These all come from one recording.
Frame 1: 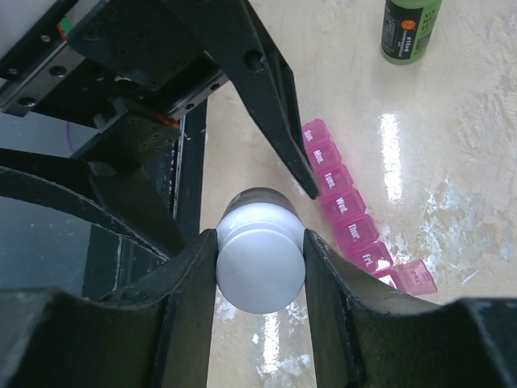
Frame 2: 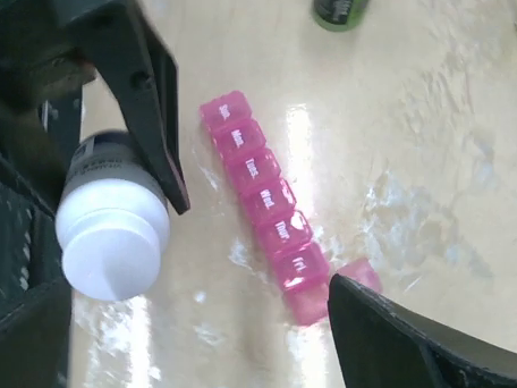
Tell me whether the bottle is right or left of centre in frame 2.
left
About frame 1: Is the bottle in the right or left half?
right
